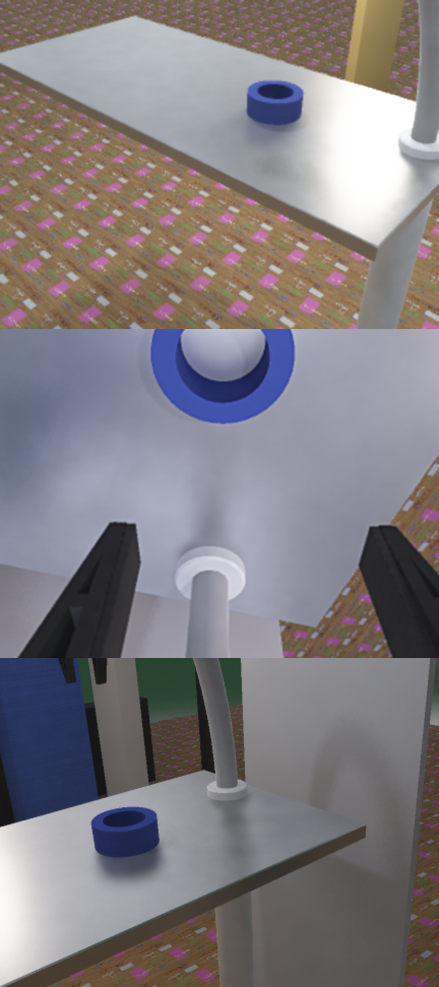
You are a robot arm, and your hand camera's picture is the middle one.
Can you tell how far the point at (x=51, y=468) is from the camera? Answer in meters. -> 0.451m.
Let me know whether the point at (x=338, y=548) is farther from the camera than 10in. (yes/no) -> Yes.
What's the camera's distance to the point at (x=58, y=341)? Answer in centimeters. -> 36.5cm.
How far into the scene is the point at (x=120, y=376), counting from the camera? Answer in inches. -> 15.2in.
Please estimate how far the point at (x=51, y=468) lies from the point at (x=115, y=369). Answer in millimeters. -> 143mm.
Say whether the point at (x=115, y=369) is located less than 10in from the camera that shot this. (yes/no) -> No.
